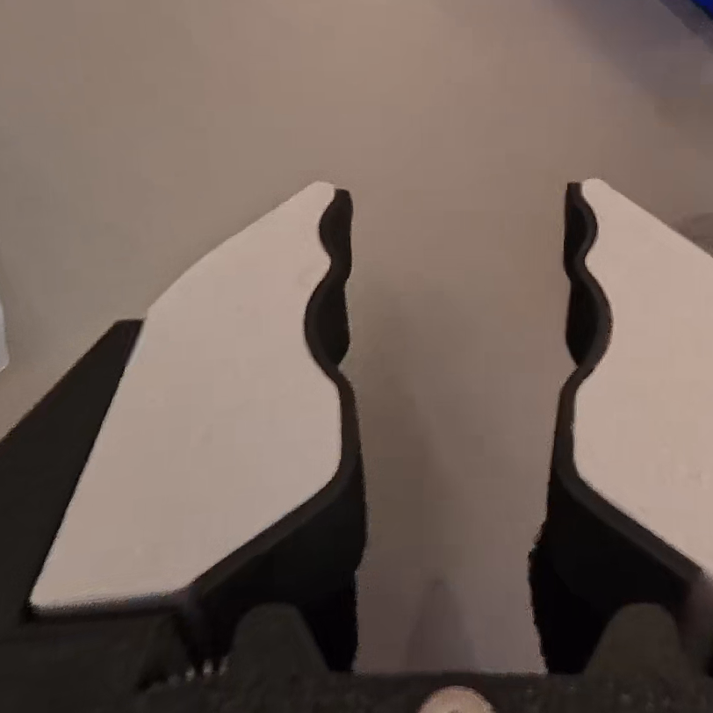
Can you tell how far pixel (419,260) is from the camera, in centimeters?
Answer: 25.2
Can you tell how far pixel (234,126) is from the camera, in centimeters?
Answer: 25.9
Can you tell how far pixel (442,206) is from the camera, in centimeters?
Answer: 26.5
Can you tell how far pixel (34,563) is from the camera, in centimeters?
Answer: 7.3
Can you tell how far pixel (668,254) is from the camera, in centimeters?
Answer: 9.7
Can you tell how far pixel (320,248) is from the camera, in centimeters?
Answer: 10.6
